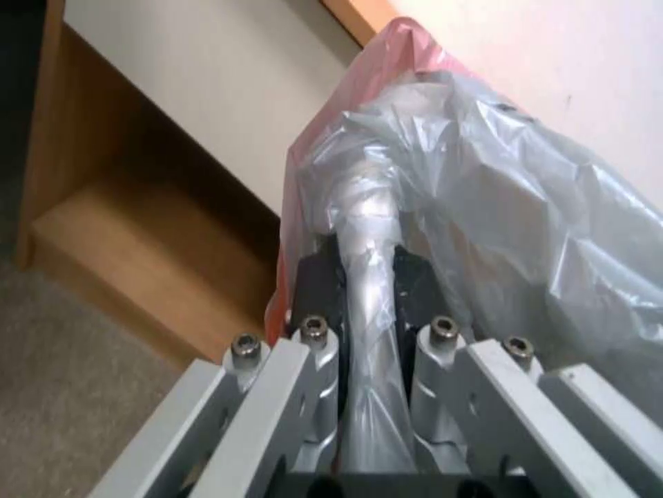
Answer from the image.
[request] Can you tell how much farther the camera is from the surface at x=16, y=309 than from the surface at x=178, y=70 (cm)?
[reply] 12.9 cm
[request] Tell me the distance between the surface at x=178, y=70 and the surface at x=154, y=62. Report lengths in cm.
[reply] 2.1 cm
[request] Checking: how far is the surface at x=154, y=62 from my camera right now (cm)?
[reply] 28.0 cm
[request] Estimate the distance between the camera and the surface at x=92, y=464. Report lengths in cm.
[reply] 38.8 cm
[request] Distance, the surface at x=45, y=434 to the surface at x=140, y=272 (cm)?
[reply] 16.8 cm
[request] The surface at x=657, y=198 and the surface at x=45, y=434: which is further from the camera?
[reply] The surface at x=657, y=198
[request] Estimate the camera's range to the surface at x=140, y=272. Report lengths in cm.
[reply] 46.3 cm
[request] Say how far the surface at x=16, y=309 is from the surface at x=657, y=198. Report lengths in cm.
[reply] 98.6 cm
